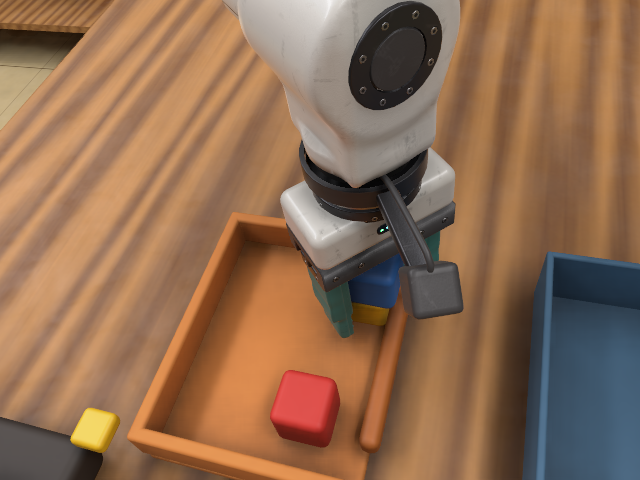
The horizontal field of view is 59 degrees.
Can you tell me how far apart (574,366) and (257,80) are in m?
0.454

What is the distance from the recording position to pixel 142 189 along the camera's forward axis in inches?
22.40

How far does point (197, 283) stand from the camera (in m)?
0.489

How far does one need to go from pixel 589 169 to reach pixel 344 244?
0.311m

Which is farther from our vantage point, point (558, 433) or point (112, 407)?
point (112, 407)

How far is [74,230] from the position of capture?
546 millimetres

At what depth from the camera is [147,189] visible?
56.8cm

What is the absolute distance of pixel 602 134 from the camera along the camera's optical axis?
0.538 m

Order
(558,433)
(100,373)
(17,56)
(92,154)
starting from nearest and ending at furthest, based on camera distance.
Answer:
(558,433) < (100,373) < (92,154) < (17,56)

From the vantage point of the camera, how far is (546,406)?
33.4cm

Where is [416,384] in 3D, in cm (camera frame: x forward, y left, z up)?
(40.9, -7.0, -10.5)

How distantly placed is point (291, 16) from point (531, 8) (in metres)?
0.564

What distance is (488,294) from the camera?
1.467ft

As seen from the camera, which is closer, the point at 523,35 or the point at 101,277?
the point at 101,277

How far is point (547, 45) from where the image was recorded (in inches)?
24.84

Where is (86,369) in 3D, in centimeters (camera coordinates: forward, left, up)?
(45.0, 18.6, -10.3)

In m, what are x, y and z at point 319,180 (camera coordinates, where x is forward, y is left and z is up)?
(0.293, 0.000, 0.031)

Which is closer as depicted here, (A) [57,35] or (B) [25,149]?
(B) [25,149]

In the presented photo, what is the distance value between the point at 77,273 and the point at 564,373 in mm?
413

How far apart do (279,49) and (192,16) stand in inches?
23.51

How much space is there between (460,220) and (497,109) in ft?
0.503

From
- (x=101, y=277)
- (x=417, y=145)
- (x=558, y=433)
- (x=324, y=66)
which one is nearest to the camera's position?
(x=324, y=66)

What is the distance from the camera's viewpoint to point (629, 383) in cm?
38.6
